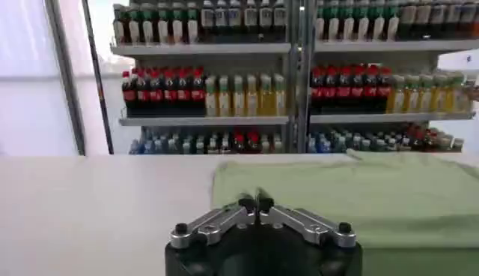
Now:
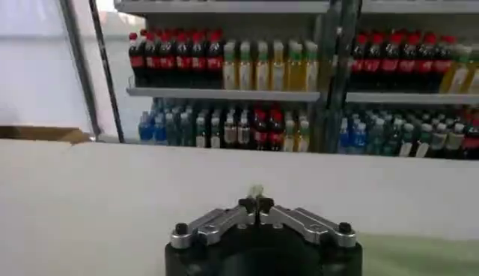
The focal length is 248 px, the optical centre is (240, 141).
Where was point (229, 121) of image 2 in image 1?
[212, 144]
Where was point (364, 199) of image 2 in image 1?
[306, 178]
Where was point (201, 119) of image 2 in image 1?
[187, 144]
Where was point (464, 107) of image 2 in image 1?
[410, 125]
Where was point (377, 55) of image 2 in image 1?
[332, 84]
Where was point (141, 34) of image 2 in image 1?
[133, 72]
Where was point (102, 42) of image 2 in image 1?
[100, 79]
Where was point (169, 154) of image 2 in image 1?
[166, 159]
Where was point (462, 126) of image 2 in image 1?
[408, 139]
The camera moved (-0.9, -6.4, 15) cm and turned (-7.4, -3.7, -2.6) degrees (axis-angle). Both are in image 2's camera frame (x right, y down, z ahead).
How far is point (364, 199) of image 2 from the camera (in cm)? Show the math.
Same point in image 1: (306, 178)
Lens distortion: small
Without the rotation = (306, 178) rotated by (7.4, 3.7, 2.6) degrees = (322, 149)
Disparity in y = 149 - 199 = -50 px
Pixels from centre = 149 - 141 = 8 px
Depth = (focal length * move down - pixels from centre * move ahead) / disparity = (248 * (-6.4) - 8 * 15) / (-50) = (-1587.2 - 120) / (-50) = -1707.2 / (-50) = 34.1 cm
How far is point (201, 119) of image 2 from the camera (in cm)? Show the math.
Same point in image 1: (187, 144)
Lens distortion: small
Without the rotation = (187, 144) rotated by (7.4, 3.7, 2.6) degrees = (204, 110)
Disparity in y = 110 - 119 = -9 px, too small to triangulate
Estimated depth ≈ 121.7 cm
